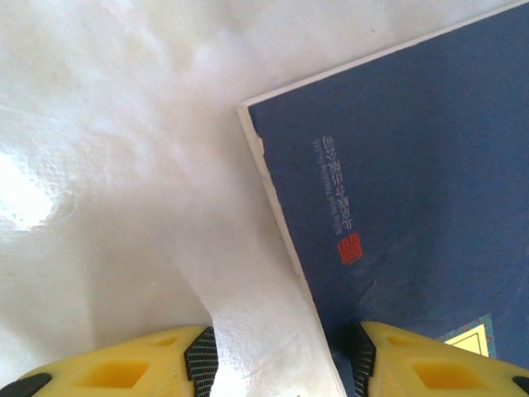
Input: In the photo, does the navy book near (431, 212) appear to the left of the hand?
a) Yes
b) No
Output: b
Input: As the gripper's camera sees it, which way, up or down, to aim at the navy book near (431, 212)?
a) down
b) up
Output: b
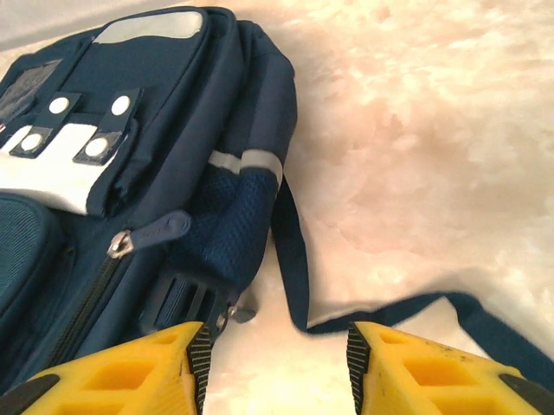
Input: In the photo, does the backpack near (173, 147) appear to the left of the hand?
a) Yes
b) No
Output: a
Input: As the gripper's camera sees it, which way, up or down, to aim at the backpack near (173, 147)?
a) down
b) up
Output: b
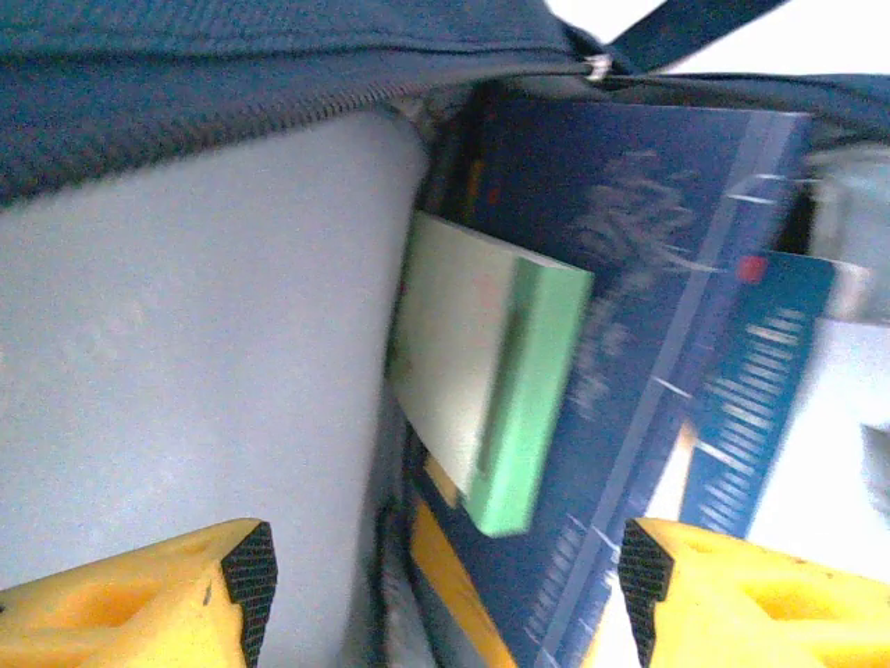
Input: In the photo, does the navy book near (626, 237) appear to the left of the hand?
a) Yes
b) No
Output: b
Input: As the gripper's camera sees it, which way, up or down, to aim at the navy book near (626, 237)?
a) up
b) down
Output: a
